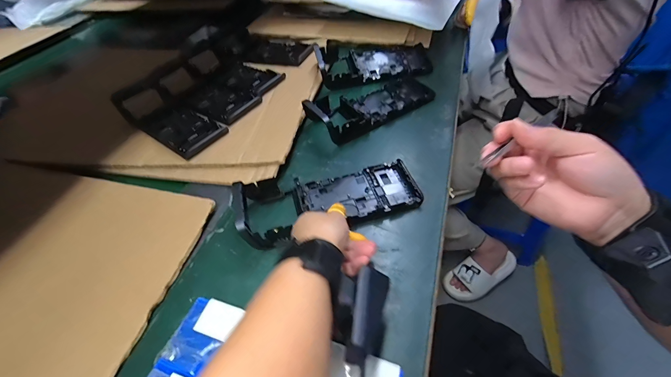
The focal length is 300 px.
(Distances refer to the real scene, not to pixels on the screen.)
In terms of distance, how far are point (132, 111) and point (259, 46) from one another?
285 millimetres

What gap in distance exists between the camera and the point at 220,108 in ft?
1.669

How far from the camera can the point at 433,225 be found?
0.356m

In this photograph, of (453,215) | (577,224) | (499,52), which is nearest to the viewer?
(577,224)

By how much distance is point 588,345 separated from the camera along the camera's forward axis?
894 millimetres

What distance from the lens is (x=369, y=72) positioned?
1.863ft

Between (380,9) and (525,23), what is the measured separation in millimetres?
294

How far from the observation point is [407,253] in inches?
13.06

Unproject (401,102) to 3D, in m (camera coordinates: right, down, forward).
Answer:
(0.110, -0.144, 0.502)

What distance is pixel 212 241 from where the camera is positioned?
356 mm

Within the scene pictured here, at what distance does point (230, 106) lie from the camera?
51.0 cm

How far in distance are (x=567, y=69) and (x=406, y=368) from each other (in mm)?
663

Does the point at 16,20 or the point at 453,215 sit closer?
the point at 453,215

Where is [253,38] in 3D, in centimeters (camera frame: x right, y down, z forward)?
(-18.2, -33.4, 67.1)

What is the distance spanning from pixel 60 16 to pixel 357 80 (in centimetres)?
112.1

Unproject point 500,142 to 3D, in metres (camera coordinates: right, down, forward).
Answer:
(0.135, -0.038, 0.246)

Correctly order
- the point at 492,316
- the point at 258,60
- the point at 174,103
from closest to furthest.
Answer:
the point at 174,103, the point at 258,60, the point at 492,316

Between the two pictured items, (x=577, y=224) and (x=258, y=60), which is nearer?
(x=577, y=224)

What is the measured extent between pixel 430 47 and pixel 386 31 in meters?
0.109

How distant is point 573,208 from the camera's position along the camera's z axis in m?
0.232

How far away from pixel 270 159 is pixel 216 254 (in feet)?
0.462

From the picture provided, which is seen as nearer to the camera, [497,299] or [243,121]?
[243,121]

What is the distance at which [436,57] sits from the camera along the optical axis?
0.595 m
